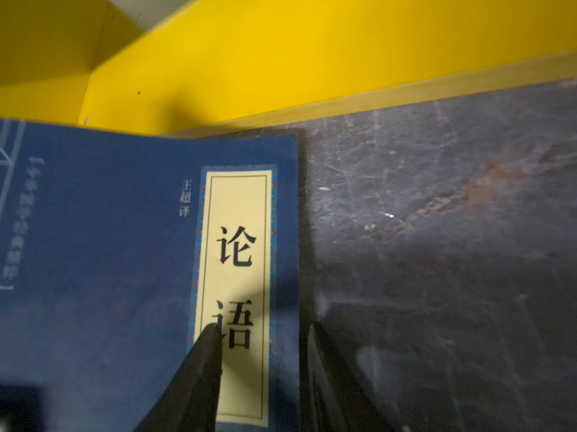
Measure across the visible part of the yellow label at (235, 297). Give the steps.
Physical size ≈ 3.0 cm
Edge pixels: (197, 297), (269, 298)
Size in the image = √((269 − 197)² + (298 − 297)²) = 72 px
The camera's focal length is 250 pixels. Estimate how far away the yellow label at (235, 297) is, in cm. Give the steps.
Depth = focal length × physical size ÷ size in the image = 250 × 3.0 ÷ 72 = 10.4 cm
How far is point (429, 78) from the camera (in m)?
0.082
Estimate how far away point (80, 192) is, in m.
0.108
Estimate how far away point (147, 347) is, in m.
0.098
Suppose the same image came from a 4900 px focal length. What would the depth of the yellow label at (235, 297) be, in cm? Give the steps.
Depth = focal length × physical size ÷ size in the image = 4900 × 3.0 ÷ 72 = 204.2 cm
